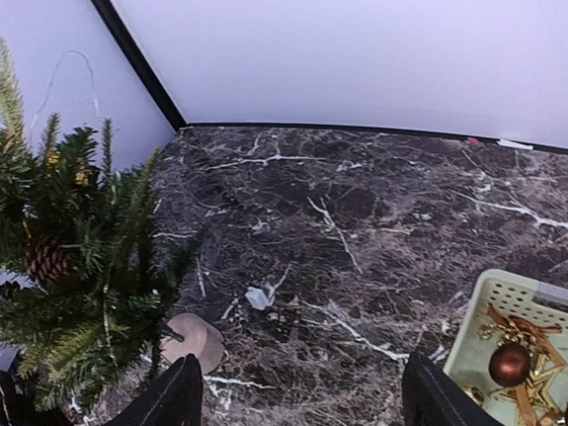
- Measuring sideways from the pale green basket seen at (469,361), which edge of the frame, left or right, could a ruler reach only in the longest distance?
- Left
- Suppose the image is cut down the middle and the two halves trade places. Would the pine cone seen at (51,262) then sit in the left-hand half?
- No
